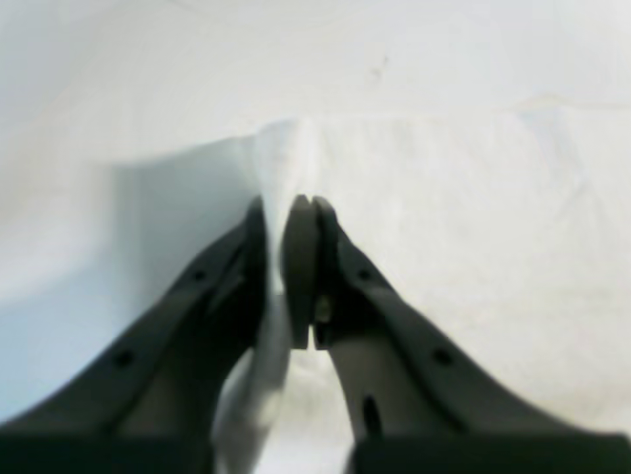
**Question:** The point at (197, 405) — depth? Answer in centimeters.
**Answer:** Depth: 7.8 centimeters.

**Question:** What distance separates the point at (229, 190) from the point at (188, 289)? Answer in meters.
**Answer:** It's about 0.060 meters.

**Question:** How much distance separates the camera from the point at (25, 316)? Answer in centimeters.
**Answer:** I'd estimate 10.5 centimeters.

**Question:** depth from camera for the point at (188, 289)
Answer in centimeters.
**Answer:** I'd estimate 7.8 centimeters.

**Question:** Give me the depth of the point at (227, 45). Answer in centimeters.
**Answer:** About 13.1 centimeters.

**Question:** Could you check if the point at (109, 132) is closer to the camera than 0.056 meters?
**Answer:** Nope.

